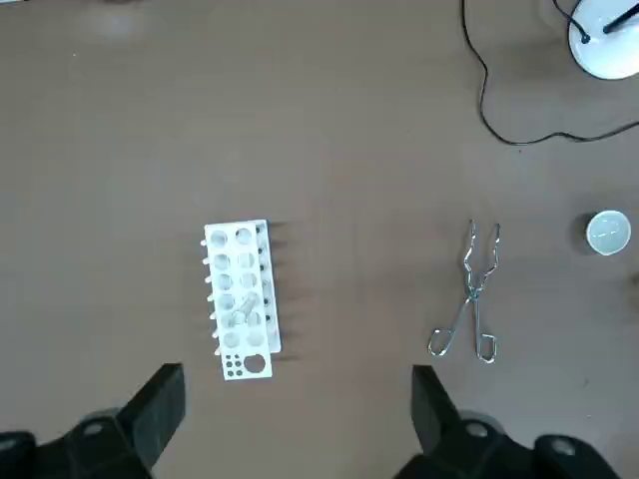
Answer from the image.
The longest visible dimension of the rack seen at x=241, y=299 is 224 millimeters.
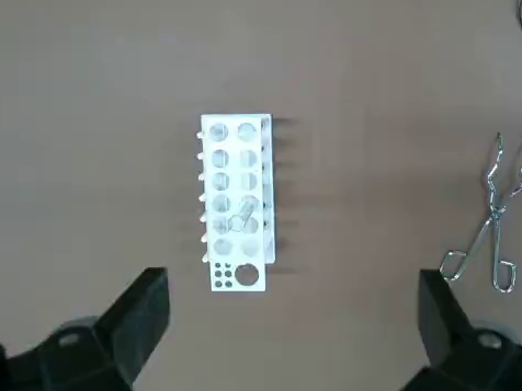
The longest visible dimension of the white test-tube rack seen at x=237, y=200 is 226 millimeters.
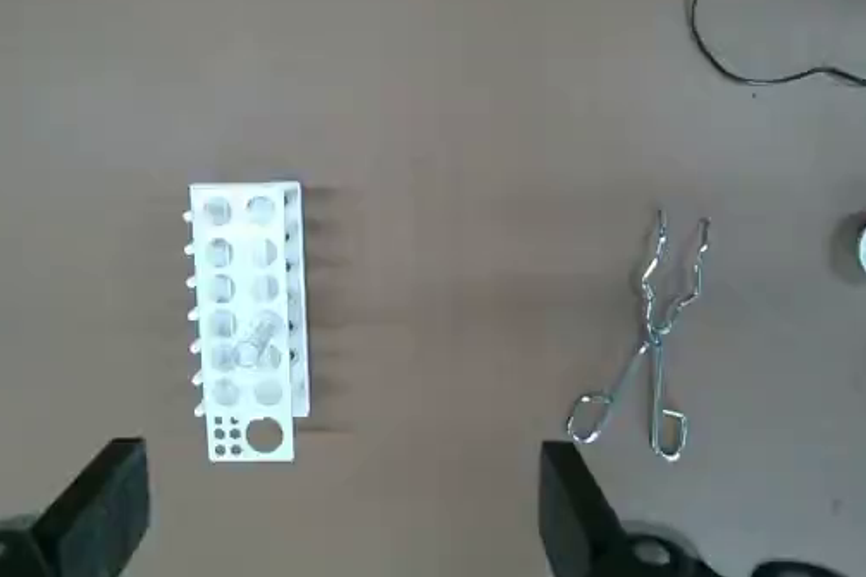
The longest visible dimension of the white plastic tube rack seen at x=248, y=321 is 224 millimeters.
